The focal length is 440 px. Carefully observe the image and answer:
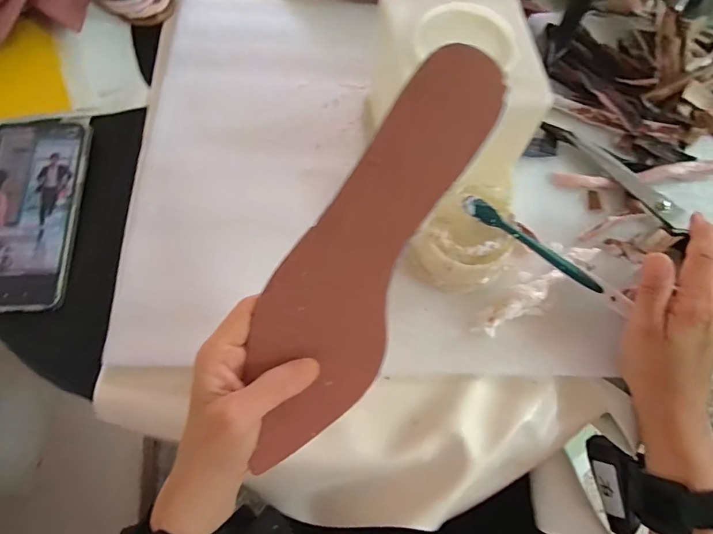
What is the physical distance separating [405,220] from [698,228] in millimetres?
221

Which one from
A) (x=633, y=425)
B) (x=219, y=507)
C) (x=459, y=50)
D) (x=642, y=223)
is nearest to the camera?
(x=459, y=50)

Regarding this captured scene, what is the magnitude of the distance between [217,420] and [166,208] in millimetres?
191

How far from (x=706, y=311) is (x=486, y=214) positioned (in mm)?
154

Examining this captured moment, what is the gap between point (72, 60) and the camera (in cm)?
40.0

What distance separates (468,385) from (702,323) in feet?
0.517

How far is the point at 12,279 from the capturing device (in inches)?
12.95

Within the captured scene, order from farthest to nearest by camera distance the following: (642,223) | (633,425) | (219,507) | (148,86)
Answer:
(148,86)
(642,223)
(633,425)
(219,507)

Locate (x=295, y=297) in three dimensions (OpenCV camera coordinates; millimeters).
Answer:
(-36, 18, 260)

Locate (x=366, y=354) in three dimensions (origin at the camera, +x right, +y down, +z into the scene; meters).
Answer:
(0.006, 0.053, 0.263)

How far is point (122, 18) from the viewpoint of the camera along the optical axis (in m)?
0.426

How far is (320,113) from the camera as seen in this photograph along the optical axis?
398 millimetres

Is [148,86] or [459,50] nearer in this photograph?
[459,50]

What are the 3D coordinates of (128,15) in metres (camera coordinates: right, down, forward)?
(-0.223, -0.246, 0.427)

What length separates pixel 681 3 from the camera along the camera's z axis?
452mm

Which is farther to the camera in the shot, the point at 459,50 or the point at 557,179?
the point at 557,179

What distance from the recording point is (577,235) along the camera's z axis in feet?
1.211

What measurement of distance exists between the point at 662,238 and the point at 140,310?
16.70 inches

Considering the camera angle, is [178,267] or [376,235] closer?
[376,235]

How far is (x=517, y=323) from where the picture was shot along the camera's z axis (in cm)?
33.3

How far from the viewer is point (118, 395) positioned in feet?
1.061

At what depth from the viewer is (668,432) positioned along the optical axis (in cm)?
29.5
